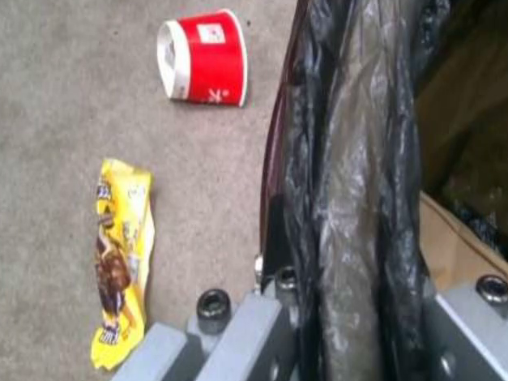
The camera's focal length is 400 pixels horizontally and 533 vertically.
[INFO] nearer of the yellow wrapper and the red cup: yellow wrapper
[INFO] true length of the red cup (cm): 14.0
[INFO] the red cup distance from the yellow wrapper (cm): 24.3
